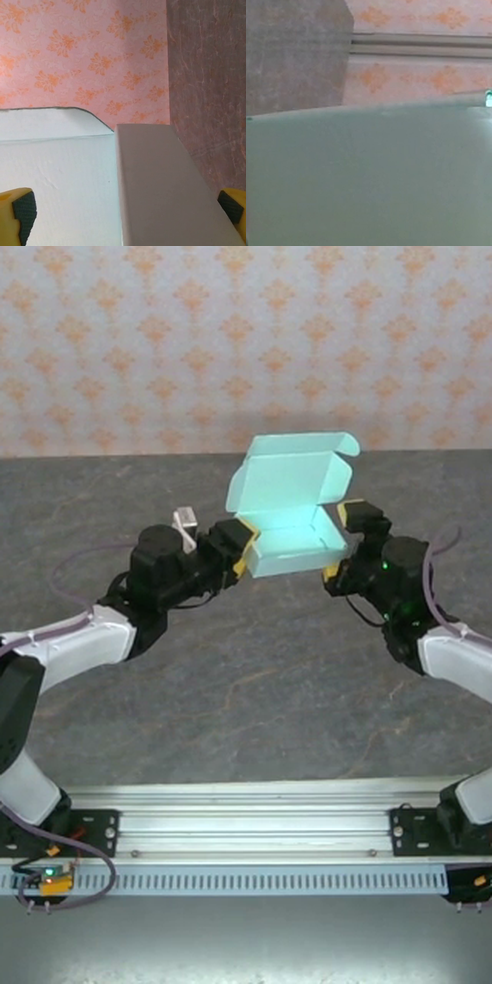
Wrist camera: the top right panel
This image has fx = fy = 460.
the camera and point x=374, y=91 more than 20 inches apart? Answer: yes
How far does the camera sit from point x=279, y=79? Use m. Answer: approx. 0.499 metres
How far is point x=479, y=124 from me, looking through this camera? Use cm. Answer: approx. 6.8 centimetres
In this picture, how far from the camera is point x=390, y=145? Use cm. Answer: approx. 6.8 centimetres
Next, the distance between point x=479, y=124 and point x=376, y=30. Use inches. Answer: approx. 29.0 inches
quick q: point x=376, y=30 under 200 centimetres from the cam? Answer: yes
